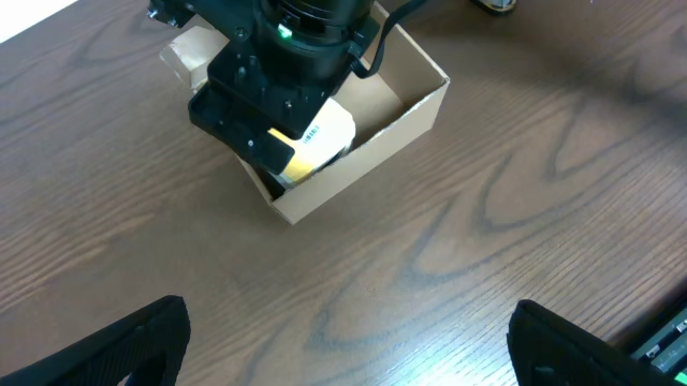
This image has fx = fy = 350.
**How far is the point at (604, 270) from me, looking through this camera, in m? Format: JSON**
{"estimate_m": 0.350}

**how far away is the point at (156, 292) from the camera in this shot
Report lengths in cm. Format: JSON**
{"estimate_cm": 36.8}

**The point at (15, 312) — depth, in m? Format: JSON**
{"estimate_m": 0.370}

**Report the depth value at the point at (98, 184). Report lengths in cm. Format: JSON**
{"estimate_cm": 40.5}

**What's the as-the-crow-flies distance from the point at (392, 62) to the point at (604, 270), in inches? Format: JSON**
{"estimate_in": 12.1}

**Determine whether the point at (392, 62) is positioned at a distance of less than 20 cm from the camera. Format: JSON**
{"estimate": false}

